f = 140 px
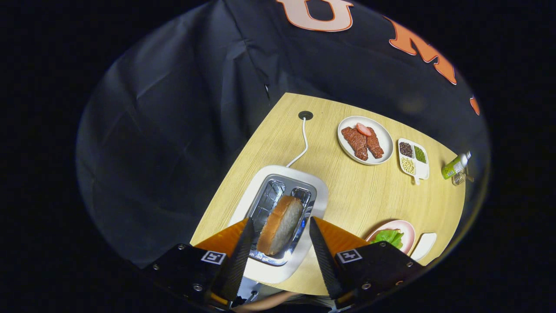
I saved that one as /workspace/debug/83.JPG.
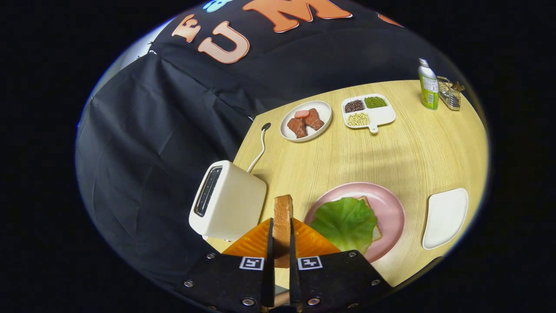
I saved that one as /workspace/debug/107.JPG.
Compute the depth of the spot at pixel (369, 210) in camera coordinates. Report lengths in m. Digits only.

0.213

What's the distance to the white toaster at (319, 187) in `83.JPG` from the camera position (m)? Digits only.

0.205

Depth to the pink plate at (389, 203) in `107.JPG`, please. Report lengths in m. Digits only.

0.199

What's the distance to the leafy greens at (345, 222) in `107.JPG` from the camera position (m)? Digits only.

0.224

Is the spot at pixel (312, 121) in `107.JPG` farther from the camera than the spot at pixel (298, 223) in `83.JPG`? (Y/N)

Y

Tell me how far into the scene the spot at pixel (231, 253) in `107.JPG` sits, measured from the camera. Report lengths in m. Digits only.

0.070

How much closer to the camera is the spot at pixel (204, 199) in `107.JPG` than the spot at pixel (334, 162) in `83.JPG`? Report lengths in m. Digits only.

0.108

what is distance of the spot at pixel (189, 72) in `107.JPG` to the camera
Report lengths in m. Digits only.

0.648

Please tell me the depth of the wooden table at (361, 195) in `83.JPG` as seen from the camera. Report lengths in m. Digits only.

0.337

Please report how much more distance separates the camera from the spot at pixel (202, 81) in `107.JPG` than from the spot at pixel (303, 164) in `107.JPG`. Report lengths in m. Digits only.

0.330

